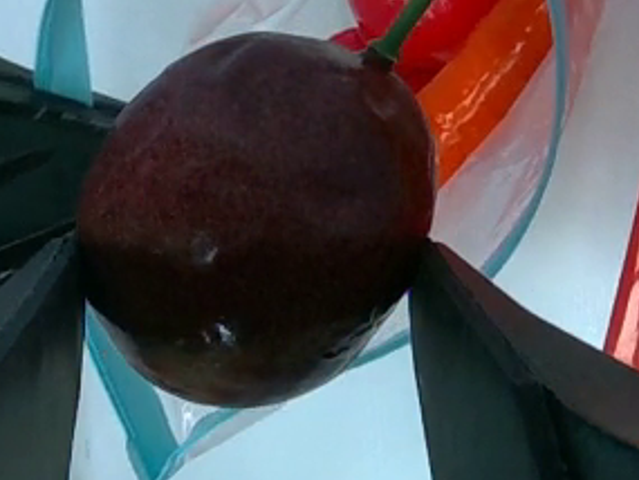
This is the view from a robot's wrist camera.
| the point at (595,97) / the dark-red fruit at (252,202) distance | 270 millimeters |
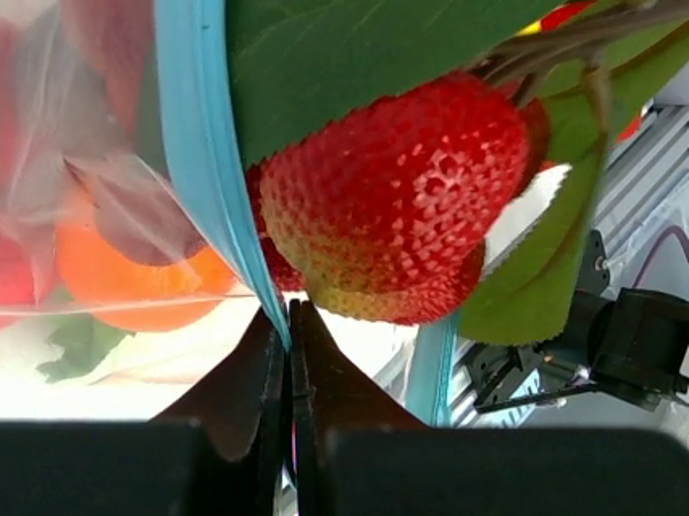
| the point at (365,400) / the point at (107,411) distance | 313 millimeters |
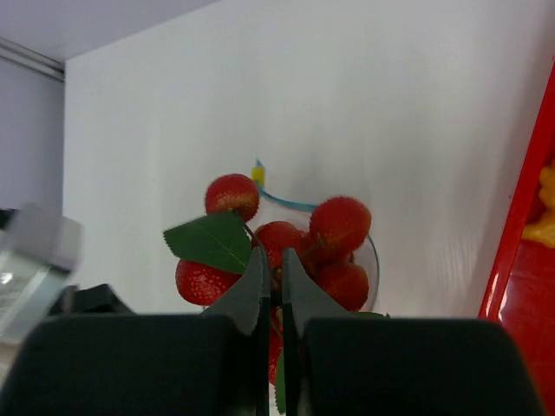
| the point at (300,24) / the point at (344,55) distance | 85 millimeters |
